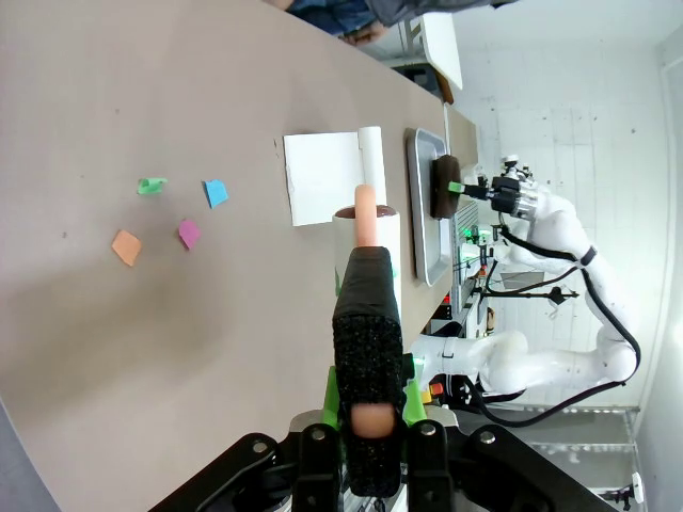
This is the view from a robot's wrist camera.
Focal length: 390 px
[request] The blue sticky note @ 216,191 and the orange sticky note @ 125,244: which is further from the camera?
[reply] blue sticky note
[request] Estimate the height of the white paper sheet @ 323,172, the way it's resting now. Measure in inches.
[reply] 3.4
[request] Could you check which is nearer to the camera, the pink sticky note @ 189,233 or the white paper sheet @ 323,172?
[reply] pink sticky note
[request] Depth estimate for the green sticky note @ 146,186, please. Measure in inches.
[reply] 10.2
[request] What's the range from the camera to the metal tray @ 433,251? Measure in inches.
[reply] 38.6
